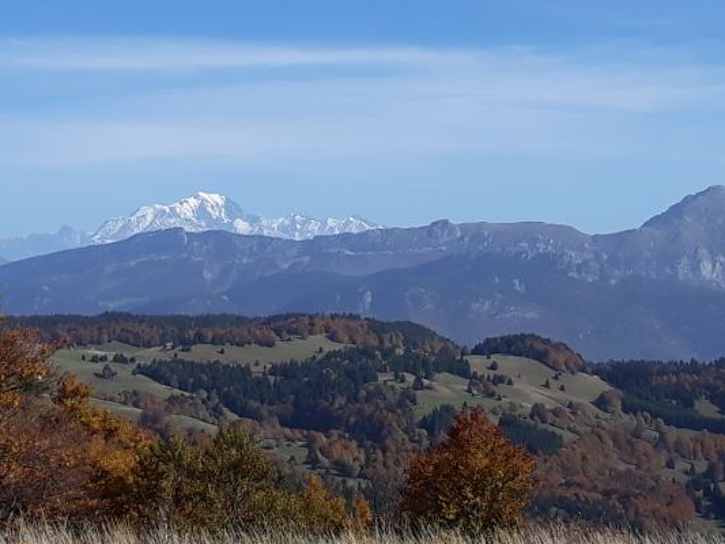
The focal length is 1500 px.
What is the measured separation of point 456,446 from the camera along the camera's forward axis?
185 ft

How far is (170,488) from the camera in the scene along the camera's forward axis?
5385 centimetres

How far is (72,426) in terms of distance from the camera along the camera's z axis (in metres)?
35.1

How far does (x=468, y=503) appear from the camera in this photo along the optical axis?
52.7 metres

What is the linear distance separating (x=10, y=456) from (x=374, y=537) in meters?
12.0

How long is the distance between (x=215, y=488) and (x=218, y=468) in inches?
45.1

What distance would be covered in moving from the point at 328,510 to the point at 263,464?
15.9 metres

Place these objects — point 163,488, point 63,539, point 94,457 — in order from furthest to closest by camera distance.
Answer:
1. point 163,488
2. point 94,457
3. point 63,539

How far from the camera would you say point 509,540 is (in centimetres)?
1846

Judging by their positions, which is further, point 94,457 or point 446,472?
point 446,472

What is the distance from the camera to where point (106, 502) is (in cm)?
5551

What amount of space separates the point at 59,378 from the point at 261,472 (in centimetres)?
2548

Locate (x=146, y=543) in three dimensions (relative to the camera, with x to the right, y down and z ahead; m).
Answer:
(-2.57, 3.24, 18.09)

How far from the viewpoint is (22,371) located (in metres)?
25.4

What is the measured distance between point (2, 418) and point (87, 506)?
67.3 feet

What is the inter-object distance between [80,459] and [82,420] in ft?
7.60

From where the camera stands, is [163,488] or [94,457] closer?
[94,457]

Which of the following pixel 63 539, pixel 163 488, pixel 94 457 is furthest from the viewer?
pixel 163 488

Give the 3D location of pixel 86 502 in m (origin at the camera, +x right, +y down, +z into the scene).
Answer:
(-8.35, 6.99, 46.07)

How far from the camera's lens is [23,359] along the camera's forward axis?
2589 centimetres

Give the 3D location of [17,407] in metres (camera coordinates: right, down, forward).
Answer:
(-6.18, 2.43, 27.33)

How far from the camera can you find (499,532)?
1928 centimetres
